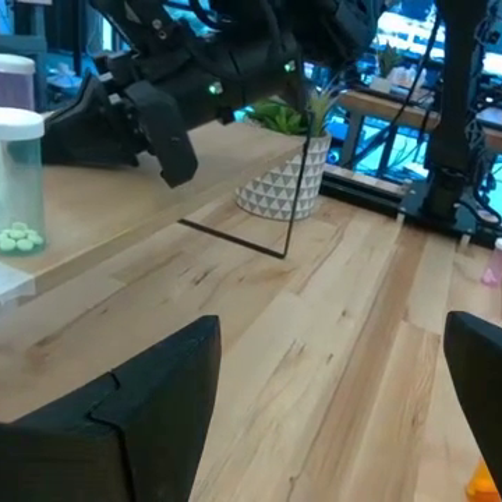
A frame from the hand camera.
How far forward until the jaws are level with the pale green medicine bottle at (9, 127)?
Answer:
9.2 centimetres.
Please report the left/right offset of the pale green medicine bottle at (9, 127) from the gripper.
Answer:
12.5 centimetres left.
image from the wrist: is it up or down to get on the pale green medicine bottle at (9, 127)
Answer:
Up.
